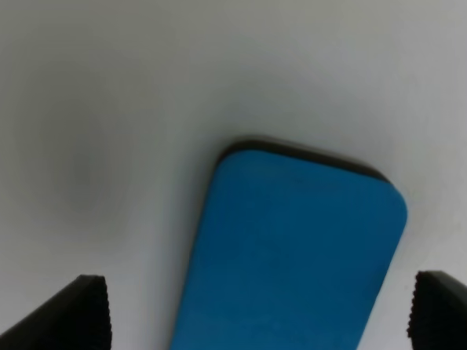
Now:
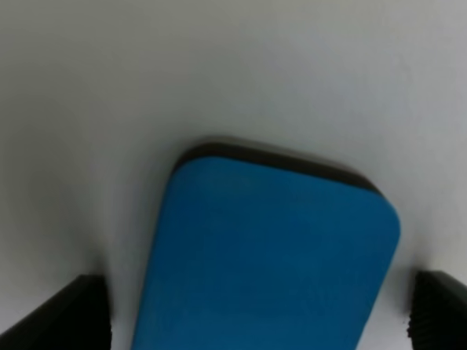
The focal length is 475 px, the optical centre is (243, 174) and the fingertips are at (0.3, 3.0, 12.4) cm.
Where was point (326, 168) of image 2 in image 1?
[345, 163]
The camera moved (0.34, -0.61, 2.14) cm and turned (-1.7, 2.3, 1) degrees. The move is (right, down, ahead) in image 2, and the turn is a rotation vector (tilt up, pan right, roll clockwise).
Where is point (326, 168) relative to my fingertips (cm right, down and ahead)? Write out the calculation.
Match in image 1: (345, 163)
Lens distortion: small
Corrected for the turn = (345, 163) rotated by (1.7, -2.3, -1) degrees = (325, 147)
Shift in y = 147 - 168 = -21 px
Pixels from centre = 147 - 174 = -27 px
Depth = (focal length * move down - pixels from centre * move ahead) / shift = (475 * (-0.61) - (-27) * 2.14) / (-21) = (-289.75 - (-57.78)) / (-21) = -231.97 / (-21) = 11.0 cm
Right of the camera = (x - centre x) * depth / focal length = (326 - 243) * 11.0 / 475 = 1.9 cm
Down from the camera = (y - centre y) * depth / focal length = (168 - 174) * 11.0 / 475 = -0.1 cm
Offset = (right, down, depth) - fingertips = (1.9, -0.1, 11.0) - (0.3, 3.0, 12.4) = (1.6, -3.1, -1.4) cm
Would closing now pinch that exact spot? no
